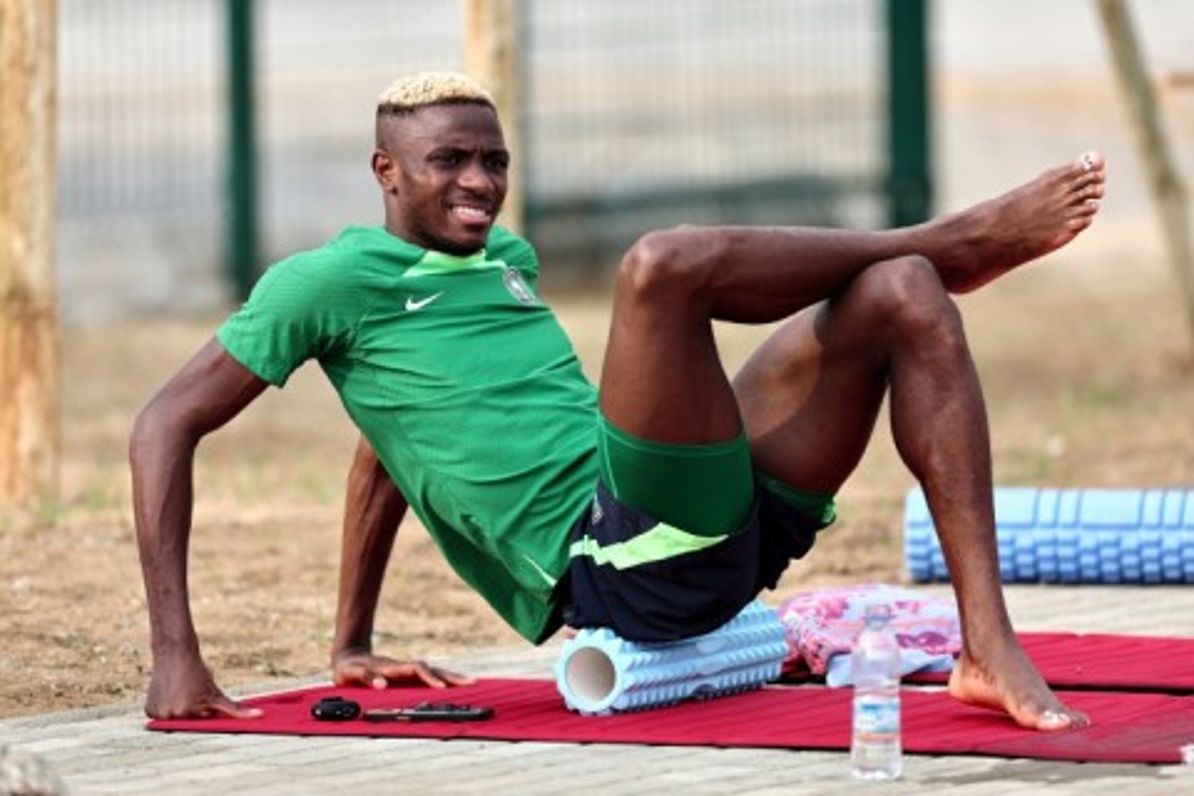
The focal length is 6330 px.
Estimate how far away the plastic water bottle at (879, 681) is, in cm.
1118.0
